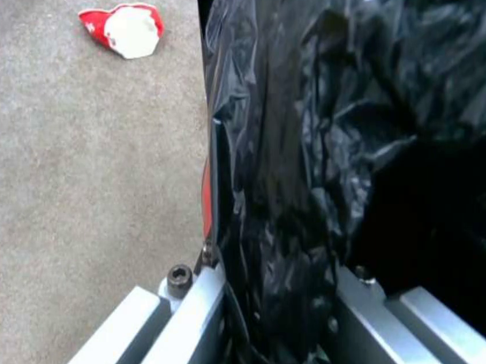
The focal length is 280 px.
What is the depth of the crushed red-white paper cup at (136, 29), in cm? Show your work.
Physical span ≈ 14.5 cm
Edges: (91, 36), (163, 25)
Span in the image = √((163 - 91)² + (36 - 25)²) = 73 px
Distance = focal length · physical span / span in the image = 280 · 14.5 / 73 = 55.6 cm
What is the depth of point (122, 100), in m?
0.53
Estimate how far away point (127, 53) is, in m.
0.57
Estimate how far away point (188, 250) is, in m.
0.45
